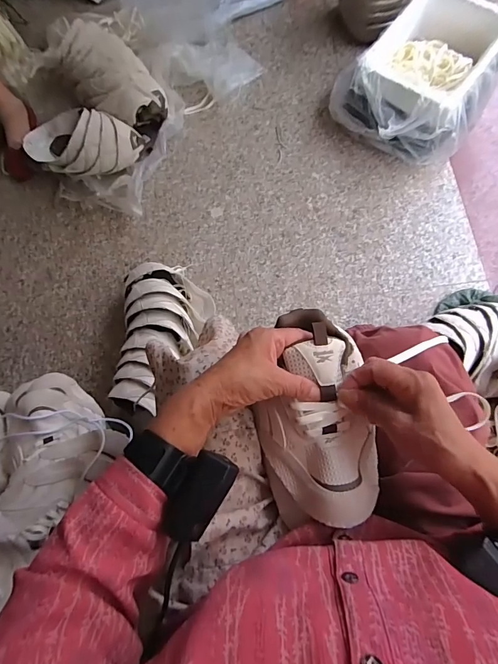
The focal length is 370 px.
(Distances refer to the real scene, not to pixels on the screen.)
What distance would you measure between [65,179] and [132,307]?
0.485 metres

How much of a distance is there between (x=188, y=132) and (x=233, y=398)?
0.976 m

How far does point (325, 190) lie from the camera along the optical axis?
96.9cm

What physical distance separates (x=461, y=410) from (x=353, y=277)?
0.544 meters

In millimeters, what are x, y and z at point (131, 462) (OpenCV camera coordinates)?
(-95, 106, 299)

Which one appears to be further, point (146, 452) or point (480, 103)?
point (480, 103)

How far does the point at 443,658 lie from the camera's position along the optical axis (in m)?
0.206

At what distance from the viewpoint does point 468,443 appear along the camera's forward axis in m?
0.307

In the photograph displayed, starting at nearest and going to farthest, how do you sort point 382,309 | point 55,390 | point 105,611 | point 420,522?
point 105,611 → point 420,522 → point 55,390 → point 382,309

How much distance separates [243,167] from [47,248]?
0.558 metres

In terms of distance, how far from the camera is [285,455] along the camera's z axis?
1.270ft

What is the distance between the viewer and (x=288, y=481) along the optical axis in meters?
0.383

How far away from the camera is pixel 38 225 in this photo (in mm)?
980

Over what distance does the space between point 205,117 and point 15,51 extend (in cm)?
57.1

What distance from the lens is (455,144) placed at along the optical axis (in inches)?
34.57

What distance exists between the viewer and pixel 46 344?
880 millimetres

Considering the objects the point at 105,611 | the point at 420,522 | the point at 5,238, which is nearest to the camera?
the point at 105,611

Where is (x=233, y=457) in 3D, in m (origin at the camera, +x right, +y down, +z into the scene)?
(-0.017, 0.133, 0.390)

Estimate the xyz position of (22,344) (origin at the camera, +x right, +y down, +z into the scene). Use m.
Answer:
(-0.541, 0.029, 0.882)

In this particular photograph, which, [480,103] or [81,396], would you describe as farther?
[480,103]

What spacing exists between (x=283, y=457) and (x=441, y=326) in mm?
506

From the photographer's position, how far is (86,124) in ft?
2.906
